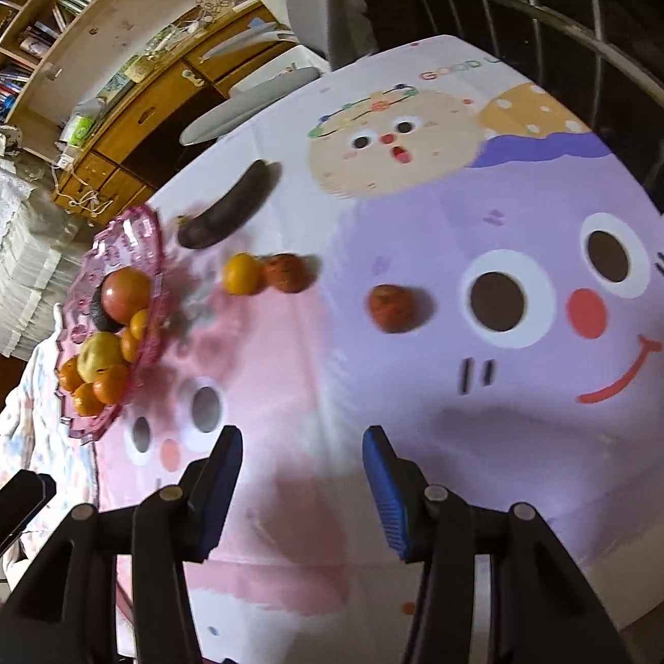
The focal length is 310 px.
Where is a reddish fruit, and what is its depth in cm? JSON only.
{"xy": [286, 272], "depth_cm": 22.6}
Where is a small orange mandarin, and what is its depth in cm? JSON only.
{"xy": [241, 274], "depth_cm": 24.7}
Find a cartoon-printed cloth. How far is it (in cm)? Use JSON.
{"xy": [480, 460], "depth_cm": 15.8}
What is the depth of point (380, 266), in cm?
21.5
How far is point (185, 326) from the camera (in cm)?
30.6
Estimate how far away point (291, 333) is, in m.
0.24
